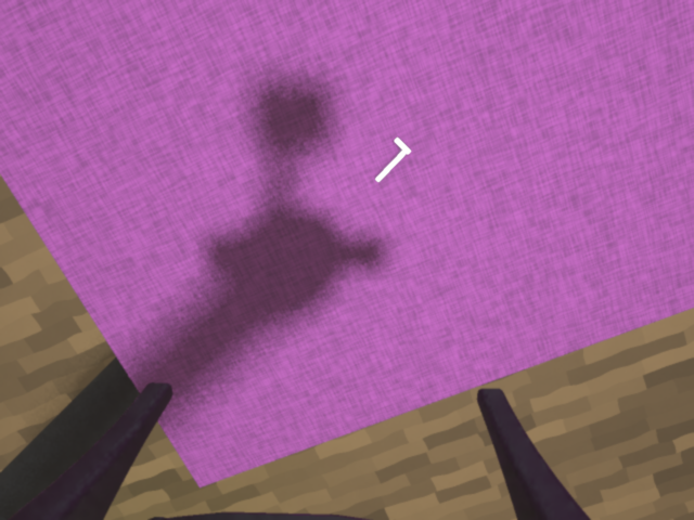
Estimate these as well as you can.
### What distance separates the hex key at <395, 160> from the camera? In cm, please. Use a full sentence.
The camera is separated from the hex key at <395, 160> by 37.0 centimeters.

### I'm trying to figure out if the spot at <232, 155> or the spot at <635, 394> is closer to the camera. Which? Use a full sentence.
In this photo, of the spot at <232, 155> and the spot at <635, 394>, the one closer to the camera is the spot at <232, 155>.

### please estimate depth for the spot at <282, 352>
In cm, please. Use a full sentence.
From the viewpoint of this photo, the spot at <282, 352> is 42.5 centimeters away.

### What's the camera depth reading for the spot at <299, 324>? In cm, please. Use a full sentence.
Looking through the camera, the spot at <299, 324> is about 41.7 centimeters away.

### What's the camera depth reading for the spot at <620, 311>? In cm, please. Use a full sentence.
The z-distance from the camera to the spot at <620, 311> is 41.3 centimeters.

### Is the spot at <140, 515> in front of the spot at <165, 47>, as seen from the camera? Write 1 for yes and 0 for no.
0

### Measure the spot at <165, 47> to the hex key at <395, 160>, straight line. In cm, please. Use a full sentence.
The vector from the spot at <165, 47> to the hex key at <395, 160> has a length of 19.9 centimeters.

